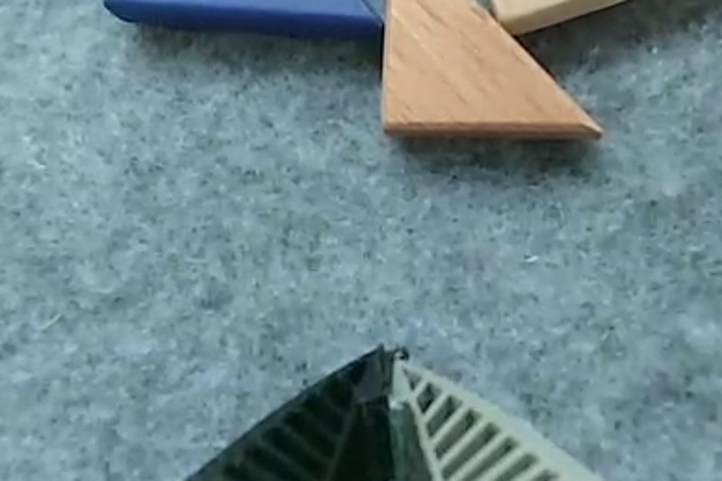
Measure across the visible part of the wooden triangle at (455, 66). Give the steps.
Actual size: about 2.4 cm
Opposite edges: (388, 132), (499, 25)
Size in pixels = sqrt((499 - 388)^2 + (132 - 25)^2) = 154 px
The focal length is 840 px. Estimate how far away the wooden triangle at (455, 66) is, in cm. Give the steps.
Distance from the camera = focal length * actual size / size in pixels = 840 * 2.4 / 154 = 13.1 cm
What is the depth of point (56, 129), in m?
0.148
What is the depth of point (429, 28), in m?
0.131
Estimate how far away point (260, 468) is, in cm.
10.3
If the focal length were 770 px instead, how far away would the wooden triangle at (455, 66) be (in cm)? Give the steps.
Distance from the camera = focal length * actual size / size in pixels = 770 * 2.4 / 154 = 12.0 cm
